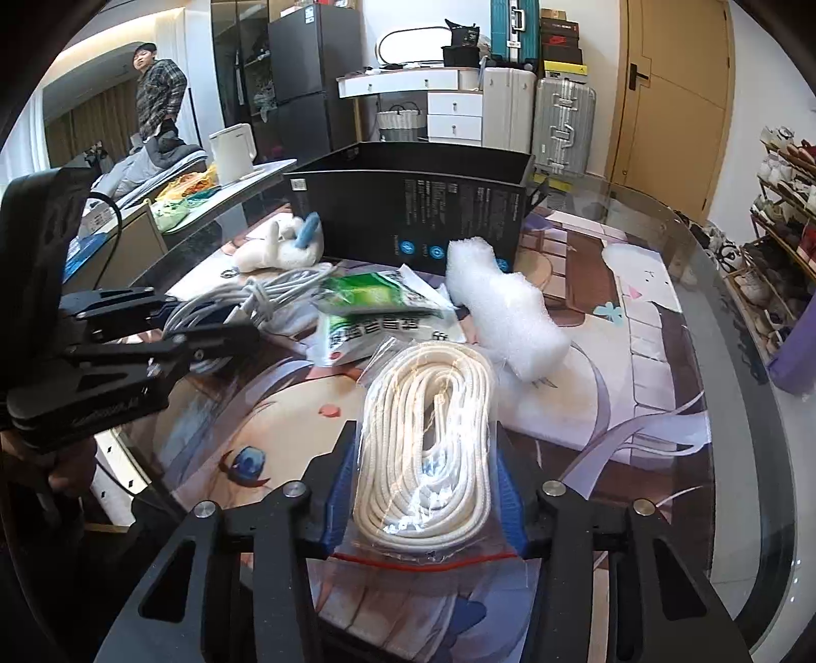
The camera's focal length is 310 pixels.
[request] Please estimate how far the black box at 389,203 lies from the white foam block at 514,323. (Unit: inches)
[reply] 4.6 in
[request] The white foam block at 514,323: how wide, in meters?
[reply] 0.038 m
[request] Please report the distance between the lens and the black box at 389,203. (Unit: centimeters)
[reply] 18.8 cm
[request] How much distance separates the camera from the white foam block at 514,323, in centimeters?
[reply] 13.6 cm
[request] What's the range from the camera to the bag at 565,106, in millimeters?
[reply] 1200 mm
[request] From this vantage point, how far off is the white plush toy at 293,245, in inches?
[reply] 8.3 in
